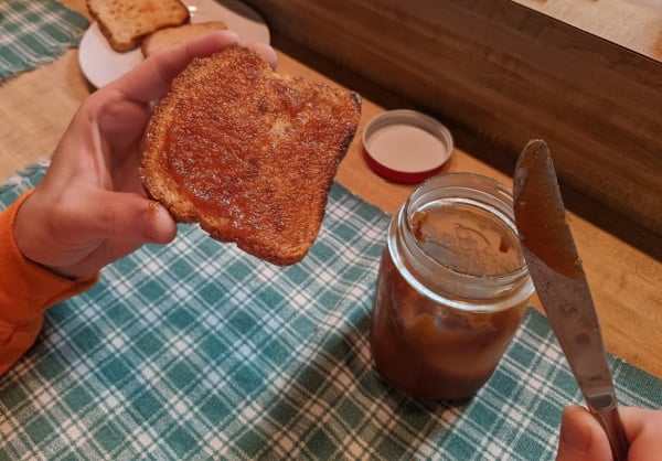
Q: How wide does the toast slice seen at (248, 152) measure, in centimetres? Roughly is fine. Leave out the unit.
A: 10
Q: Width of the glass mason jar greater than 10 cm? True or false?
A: False
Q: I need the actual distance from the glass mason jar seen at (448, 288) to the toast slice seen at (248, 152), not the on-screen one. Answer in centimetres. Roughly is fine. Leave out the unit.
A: 12
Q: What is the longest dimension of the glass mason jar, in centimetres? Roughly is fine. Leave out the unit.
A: 12
